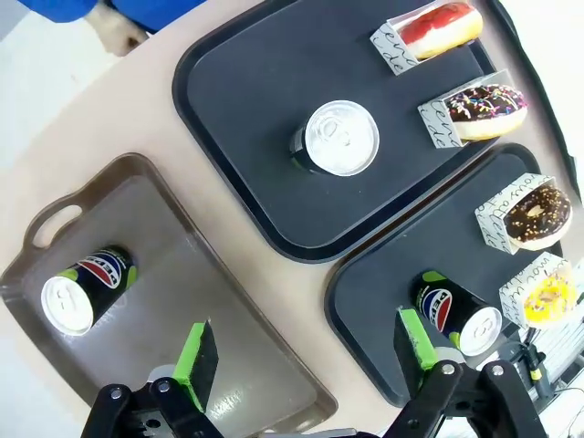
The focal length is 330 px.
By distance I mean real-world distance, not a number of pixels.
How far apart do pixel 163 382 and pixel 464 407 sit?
0.322ft

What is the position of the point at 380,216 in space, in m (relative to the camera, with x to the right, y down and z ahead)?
(0.095, -0.007, 0.345)

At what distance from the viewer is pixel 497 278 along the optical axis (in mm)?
381

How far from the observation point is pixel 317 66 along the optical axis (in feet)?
1.009

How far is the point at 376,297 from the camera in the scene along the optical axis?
0.364 meters

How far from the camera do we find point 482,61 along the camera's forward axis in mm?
320

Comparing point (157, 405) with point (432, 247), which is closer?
point (157, 405)

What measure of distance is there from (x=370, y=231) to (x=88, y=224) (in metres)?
0.306

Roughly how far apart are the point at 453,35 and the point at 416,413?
11.29 inches

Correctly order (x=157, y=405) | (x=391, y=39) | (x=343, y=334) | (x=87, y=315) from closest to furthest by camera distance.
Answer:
(x=157, y=405) < (x=87, y=315) < (x=391, y=39) < (x=343, y=334)

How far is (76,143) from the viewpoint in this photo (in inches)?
11.74

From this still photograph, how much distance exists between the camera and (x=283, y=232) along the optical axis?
0.338 m

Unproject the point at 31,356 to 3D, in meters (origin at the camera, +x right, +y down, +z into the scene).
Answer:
(-0.374, 0.191, 0.340)

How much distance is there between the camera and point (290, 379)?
37.4 cm

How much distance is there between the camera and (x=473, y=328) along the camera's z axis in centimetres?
25.7

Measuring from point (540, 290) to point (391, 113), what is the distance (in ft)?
0.996

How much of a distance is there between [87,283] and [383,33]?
1.134 ft

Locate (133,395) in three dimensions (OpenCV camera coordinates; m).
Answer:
(-0.051, 0.056, 0.089)

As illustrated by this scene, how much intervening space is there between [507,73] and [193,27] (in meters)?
0.336

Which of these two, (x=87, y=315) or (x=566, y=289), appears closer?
(x=87, y=315)

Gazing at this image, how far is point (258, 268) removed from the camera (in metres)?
0.344

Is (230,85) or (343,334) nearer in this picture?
(230,85)

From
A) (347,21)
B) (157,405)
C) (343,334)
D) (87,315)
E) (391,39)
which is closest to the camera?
(157,405)
